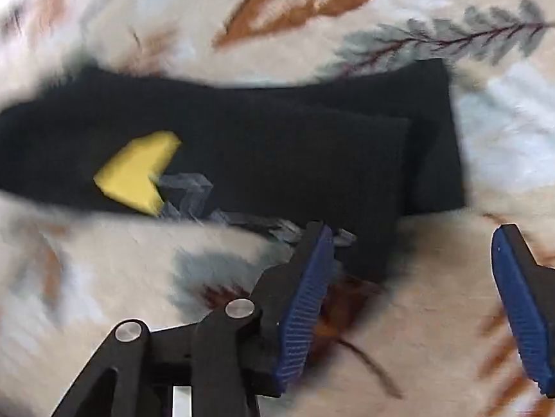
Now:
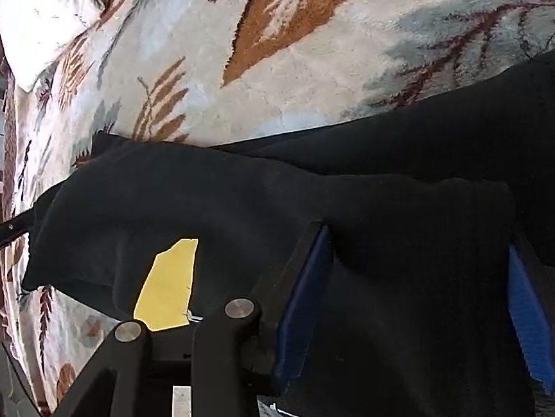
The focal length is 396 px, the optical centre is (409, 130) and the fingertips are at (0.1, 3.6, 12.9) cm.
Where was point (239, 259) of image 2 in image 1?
[212, 150]
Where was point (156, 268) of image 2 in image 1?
[128, 147]
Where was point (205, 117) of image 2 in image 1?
[191, 67]
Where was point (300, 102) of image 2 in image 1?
[269, 69]
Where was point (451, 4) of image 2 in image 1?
[379, 32]
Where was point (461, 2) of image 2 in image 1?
[385, 32]
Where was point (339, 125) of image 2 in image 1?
[293, 87]
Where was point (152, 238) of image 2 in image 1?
[131, 131]
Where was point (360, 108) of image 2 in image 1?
[308, 78]
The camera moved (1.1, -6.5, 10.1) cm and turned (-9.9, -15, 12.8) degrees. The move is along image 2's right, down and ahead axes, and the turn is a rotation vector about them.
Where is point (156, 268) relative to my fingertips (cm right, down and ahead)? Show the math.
In image 1: (128, 147)
Lens distortion: noticeable, but triangulation still works here
With the camera's turn undone = (128, 147) rotated by (9.9, 15, -12.8) degrees = (264, 124)
Parallax in y = 124 − 268 = -144 px
Pixels from centre = 124 − 130 = -6 px
Depth = (focal length × move down − pixels from centre × move ahead) ÷ parallax = (396 × (-6.5) − (-6) × 10.1) ÷ (-144) = (-2574 − (-60.6)) ÷ (-144) = -2513.4 ÷ (-144) = 17.5 cm
Right of the camera ≈ -13.9 cm
Down from the camera ≈ 7.5 cm
Offset = (right, down, depth) − fingertips = (-13.9, 7.5, 17.5) − (0.1, 3.6, 12.9) = (-14.0, 3.9, 4.6) cm
Between the fingers? no
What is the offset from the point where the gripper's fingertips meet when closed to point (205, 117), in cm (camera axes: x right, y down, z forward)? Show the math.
In image 1: (191, 67)
Lens distortion: too large to triangulate
Depth ≈ 22.4 cm
Right of the camera ≈ -12.8 cm
Down from the camera ≈ -0.8 cm
Offset = (right, down, depth) − fingertips = (-12.8, -0.8, 22.4) − (0.1, 3.6, 12.9) = (-12.9, -4.4, 9.5) cm
Between the fingers? no
